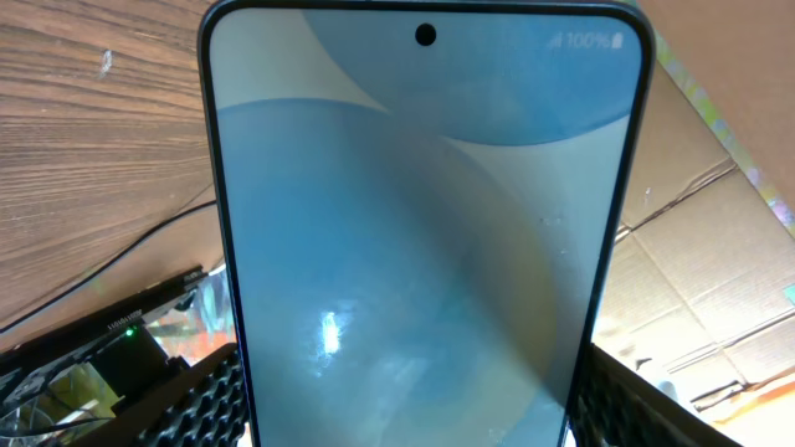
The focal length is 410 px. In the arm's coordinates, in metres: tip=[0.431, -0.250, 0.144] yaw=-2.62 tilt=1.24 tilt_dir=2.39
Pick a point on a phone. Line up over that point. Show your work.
Phone: pixel (424, 123)
Where the gripper would land: (394, 367)
Gap right in the picture ≈ 0.038 m
Gap up in the picture ≈ 0.022 m
Picture right, in the arm's axes = (cos(yaw), sin(yaw)) = (cos(-2.62), sin(-2.62)) = (-0.867, -0.498)
Picture up, in the arm's axes = (-sin(yaw), cos(yaw)) = (0.498, -0.867)
Move = gap right × picture right + gap up × picture up = 0.038 × (-0.867, -0.498) + 0.022 × (0.498, -0.867) = (-0.022, -0.038) m
New position = tip + move = (0.431, -0.250) + (-0.022, -0.038) = (0.409, -0.288) m
Length of the move = √((-0.022)² + (-0.038)²) = 0.044 m
Lined up to begin with (within 0.02 m)? 0.044 ≥ 0.02, so no
